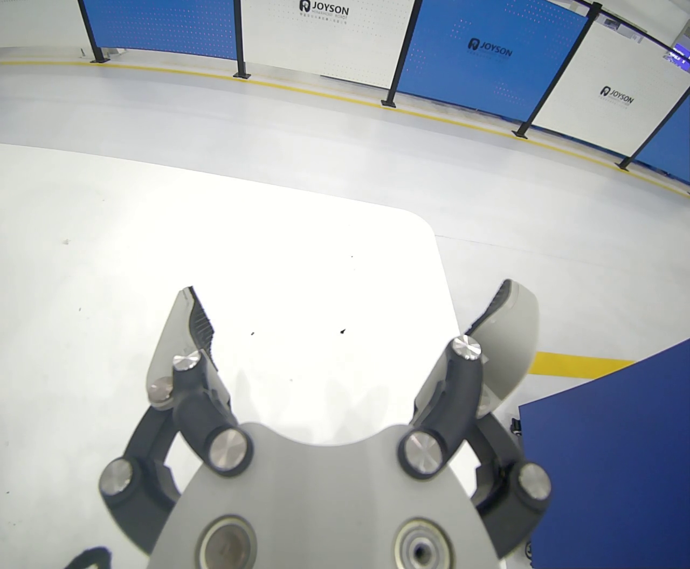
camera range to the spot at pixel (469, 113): 252.4 cm
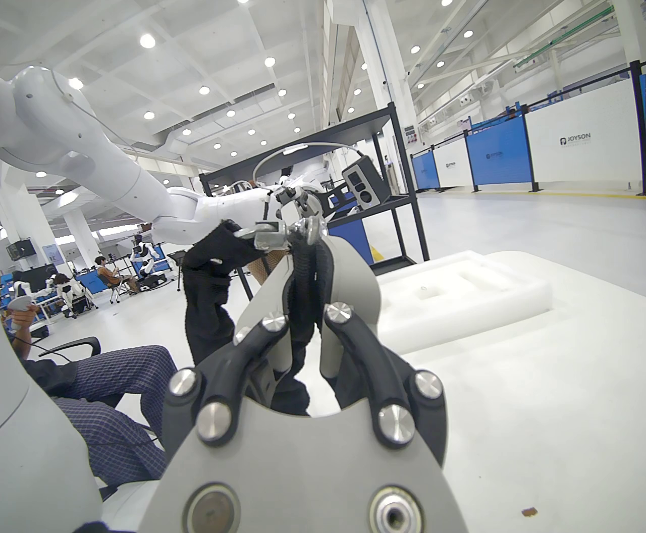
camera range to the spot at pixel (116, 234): 530.7 cm
